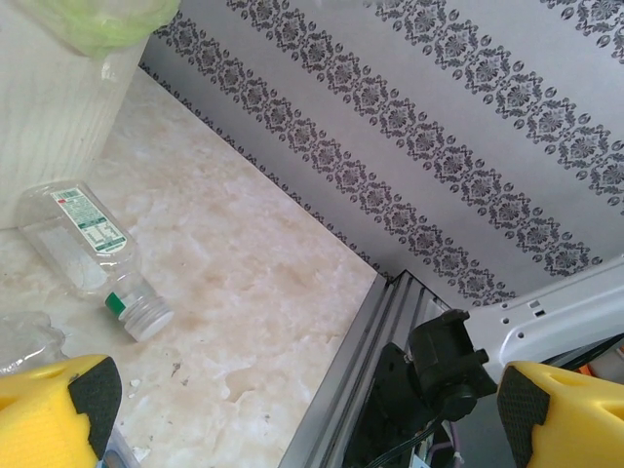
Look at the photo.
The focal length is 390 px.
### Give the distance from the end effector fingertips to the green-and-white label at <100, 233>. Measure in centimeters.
approx. 30.4 centimeters

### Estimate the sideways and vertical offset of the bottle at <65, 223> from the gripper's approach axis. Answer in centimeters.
left 20.9 centimeters and down 6.1 centimeters

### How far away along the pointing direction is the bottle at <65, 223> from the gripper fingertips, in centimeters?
approx. 22.9 centimeters

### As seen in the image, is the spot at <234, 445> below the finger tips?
yes

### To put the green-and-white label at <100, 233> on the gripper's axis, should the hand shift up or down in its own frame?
down

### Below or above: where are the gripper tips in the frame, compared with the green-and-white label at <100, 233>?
below

